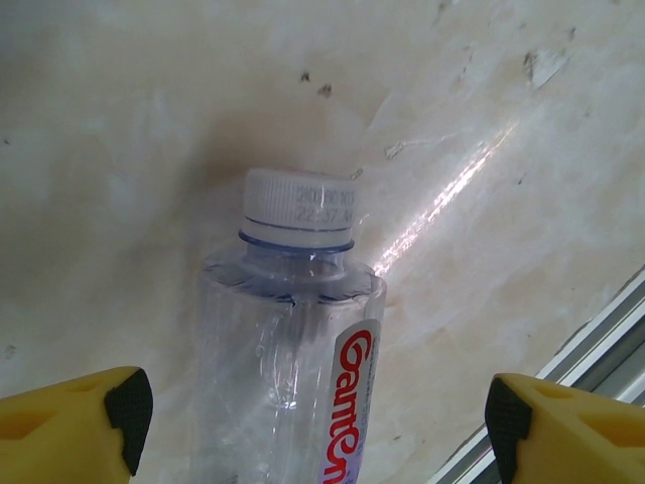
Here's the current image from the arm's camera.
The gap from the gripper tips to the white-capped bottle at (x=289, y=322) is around 2 centimeters.
